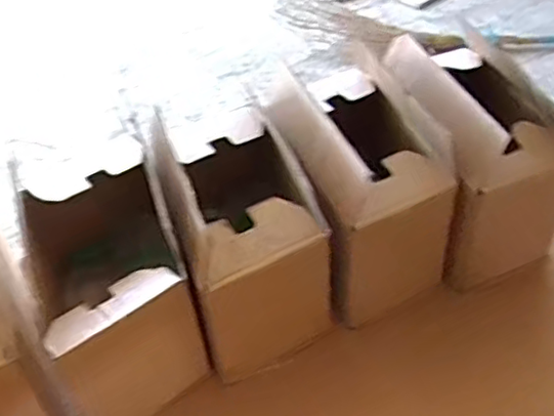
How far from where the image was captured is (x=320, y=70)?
8.080ft

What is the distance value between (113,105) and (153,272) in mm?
1959

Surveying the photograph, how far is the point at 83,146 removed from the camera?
228.2 cm

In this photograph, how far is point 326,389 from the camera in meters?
0.726

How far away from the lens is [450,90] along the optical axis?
2.176ft

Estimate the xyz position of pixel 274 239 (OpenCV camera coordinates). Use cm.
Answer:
(-0.2, 2.9, 59.6)

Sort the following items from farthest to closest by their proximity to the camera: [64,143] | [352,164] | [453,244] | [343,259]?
[64,143] > [453,244] > [343,259] > [352,164]

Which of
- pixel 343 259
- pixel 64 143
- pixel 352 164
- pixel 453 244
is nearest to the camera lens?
pixel 352 164

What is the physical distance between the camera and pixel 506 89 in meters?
0.756

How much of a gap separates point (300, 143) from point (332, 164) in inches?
1.93

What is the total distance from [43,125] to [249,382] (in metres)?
2.015

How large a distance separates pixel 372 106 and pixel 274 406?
1.236 ft

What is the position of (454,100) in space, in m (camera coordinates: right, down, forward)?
(0.180, -0.108, 0.653)

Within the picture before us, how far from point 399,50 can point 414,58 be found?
0.023 metres

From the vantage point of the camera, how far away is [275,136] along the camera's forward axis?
0.670m

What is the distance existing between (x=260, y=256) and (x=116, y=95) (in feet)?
6.673

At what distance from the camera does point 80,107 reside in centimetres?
250.6

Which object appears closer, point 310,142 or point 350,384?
point 310,142

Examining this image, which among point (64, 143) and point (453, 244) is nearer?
point (453, 244)

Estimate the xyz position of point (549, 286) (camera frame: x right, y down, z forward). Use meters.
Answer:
(0.335, 0.096, 0.783)

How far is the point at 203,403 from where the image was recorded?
26.91 inches

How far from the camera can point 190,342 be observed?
672mm

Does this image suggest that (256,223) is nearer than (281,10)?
Yes
